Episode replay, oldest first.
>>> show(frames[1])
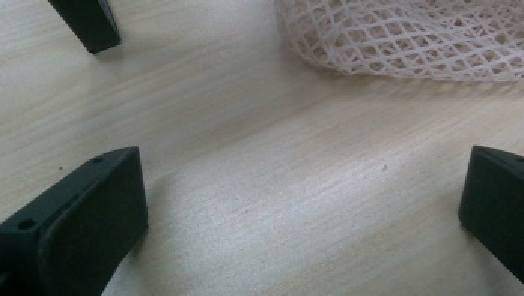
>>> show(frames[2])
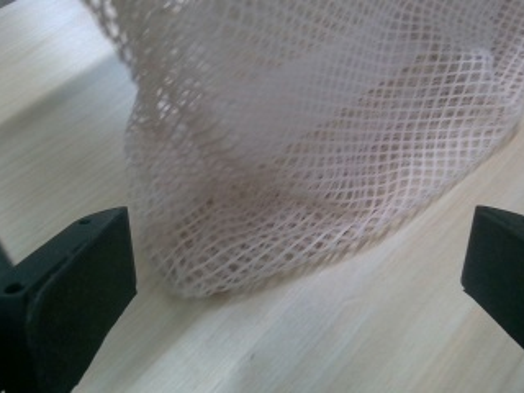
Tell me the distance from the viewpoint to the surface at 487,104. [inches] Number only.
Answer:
8.0
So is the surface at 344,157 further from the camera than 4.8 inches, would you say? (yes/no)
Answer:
yes
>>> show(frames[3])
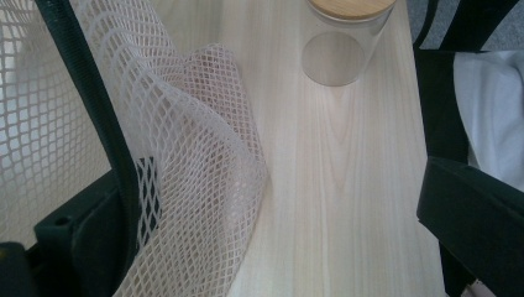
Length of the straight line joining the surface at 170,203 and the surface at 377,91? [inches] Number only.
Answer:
8.2
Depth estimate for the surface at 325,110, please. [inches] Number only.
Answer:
9.6
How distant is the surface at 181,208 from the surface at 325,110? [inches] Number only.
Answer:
6.0
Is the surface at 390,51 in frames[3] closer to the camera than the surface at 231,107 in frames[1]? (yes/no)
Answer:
no
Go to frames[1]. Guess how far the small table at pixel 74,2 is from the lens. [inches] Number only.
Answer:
4.1
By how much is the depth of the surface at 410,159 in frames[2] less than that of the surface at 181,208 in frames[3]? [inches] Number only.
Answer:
1.3
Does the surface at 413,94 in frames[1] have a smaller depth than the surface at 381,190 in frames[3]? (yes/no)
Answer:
yes
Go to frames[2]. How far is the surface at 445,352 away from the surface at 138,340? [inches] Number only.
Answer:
5.2
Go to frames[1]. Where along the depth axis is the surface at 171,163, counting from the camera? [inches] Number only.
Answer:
4.2
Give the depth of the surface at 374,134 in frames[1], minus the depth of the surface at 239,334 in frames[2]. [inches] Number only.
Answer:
-1.9
